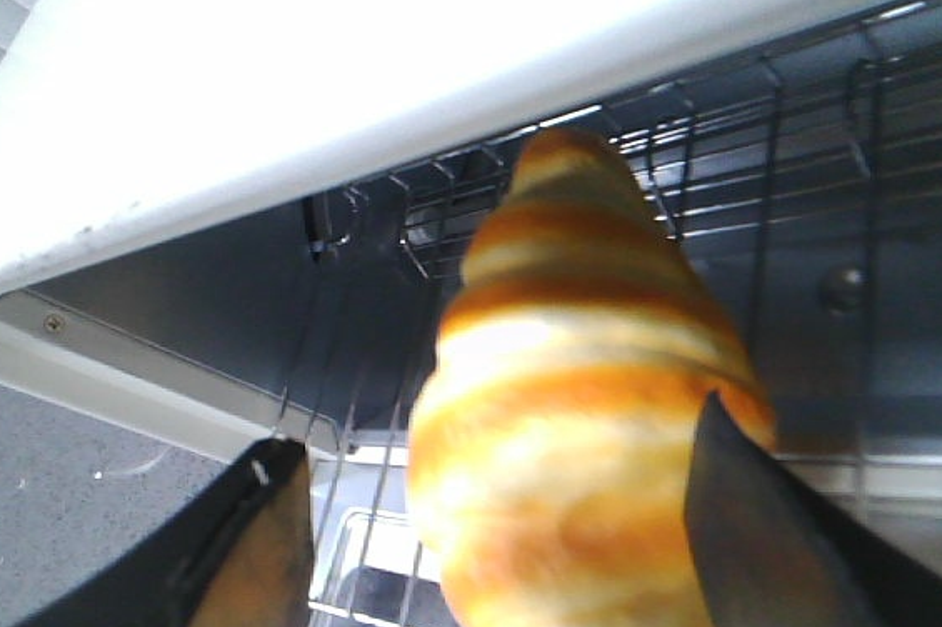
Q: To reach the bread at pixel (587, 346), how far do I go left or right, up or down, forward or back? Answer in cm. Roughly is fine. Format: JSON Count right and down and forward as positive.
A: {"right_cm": 2, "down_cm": 0, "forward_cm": 4}
